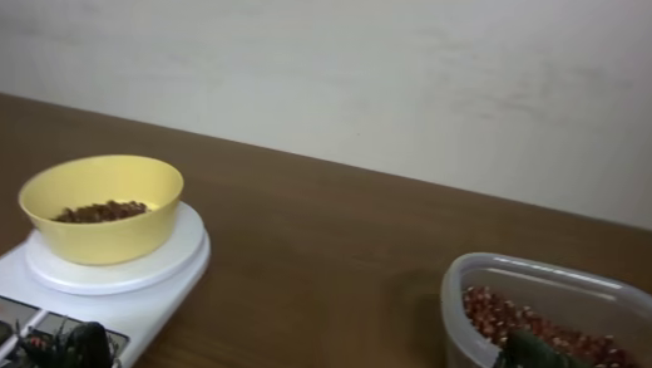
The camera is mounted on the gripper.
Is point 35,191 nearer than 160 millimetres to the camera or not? Nope
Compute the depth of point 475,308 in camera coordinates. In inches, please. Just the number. 11.7
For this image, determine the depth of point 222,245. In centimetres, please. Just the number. 41.2
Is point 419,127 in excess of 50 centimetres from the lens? Yep
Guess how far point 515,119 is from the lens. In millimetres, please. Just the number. 560
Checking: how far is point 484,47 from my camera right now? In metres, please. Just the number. 0.532
